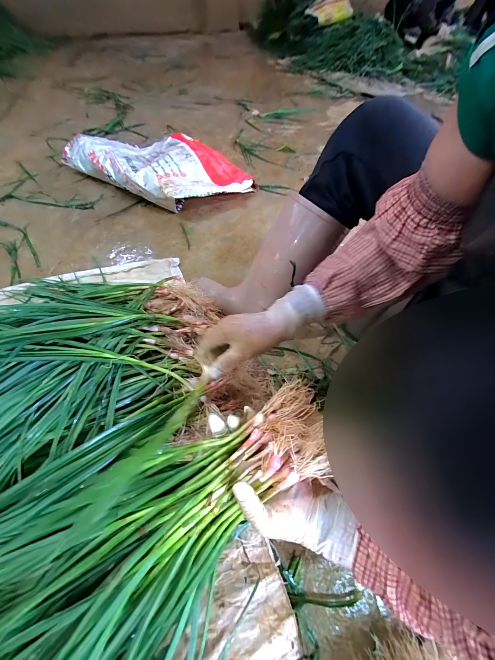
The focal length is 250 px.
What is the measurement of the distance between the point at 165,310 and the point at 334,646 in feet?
1.936

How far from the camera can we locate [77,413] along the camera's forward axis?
0.369 m

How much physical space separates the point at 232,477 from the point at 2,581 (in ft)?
0.912

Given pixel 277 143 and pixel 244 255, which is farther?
pixel 277 143

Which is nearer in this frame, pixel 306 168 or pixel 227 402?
pixel 227 402

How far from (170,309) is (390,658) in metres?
0.609

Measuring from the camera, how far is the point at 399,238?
0.303 m

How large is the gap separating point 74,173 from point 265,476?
131.3 cm

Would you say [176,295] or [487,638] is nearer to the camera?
[487,638]

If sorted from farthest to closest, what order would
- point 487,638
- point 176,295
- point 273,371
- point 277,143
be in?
point 277,143, point 273,371, point 176,295, point 487,638

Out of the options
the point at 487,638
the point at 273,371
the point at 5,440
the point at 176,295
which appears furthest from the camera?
the point at 273,371

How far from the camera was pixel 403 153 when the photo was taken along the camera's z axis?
41.1 centimetres

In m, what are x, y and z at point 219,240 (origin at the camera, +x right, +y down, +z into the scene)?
(-0.096, -0.304, 0.860)

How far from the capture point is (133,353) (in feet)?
1.464

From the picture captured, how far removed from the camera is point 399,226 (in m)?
0.296

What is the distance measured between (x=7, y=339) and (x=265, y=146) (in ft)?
4.851

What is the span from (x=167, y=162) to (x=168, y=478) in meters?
0.995

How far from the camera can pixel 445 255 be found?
302 mm

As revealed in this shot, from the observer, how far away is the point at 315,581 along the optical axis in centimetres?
40.1

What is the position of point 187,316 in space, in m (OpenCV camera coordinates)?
(-0.120, -0.027, 0.512)

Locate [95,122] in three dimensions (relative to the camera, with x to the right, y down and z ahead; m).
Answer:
(-0.859, -1.177, 1.437)

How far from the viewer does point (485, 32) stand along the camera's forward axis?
16.9 centimetres

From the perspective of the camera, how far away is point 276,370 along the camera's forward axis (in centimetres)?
58.7
